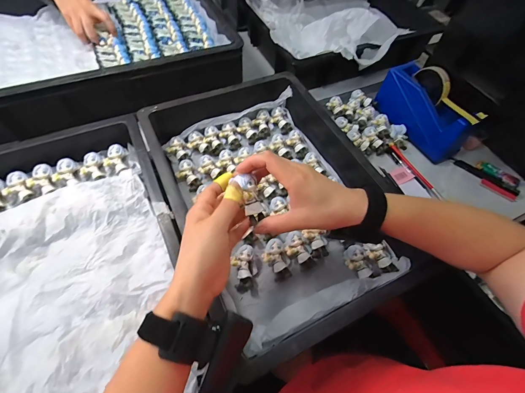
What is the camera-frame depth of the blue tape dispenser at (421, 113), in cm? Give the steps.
Edges: (386, 75), (459, 151)
Real size across the view ≈ 21.9 cm
Size in the image = √((459 - 386)² + (151 - 75)²) = 105 px
Focal length ≈ 270 px
Depth = focal length × real size / size in the image = 270 × 21.9 / 105 = 56.3 cm
